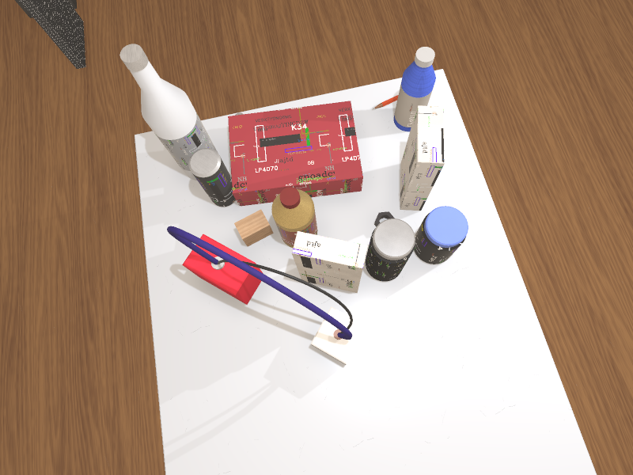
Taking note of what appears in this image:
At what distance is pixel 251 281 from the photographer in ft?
2.309

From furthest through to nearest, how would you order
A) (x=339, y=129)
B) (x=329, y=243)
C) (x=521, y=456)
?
(x=339, y=129)
(x=521, y=456)
(x=329, y=243)

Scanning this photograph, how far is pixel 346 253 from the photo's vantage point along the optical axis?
0.585 metres

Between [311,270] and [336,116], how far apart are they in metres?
0.306

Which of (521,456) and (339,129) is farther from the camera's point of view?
(339,129)

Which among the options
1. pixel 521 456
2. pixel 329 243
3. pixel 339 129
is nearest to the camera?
pixel 329 243

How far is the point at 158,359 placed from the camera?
0.729 m

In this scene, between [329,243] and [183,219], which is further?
[183,219]

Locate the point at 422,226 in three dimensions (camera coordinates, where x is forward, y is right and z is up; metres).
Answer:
(0.683, 0.170, 0.018)

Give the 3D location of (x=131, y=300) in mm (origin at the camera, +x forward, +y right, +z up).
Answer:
(1686, -729, -248)

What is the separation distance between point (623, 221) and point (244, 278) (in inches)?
66.01

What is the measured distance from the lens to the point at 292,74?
1.984 metres

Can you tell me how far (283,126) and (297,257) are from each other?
0.299 meters

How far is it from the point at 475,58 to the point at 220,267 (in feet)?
5.868

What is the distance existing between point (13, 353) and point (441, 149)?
178.4 cm

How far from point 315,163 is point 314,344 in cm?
31.3

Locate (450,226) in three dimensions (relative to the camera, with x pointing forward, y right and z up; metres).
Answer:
(0.662, 0.208, 0.018)

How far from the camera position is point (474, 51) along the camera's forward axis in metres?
1.973

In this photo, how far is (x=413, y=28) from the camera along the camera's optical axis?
2032 millimetres

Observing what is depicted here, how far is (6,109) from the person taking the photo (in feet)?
6.557

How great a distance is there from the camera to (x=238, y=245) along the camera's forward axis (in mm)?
785

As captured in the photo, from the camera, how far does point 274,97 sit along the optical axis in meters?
1.948

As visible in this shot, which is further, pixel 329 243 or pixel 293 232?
pixel 293 232
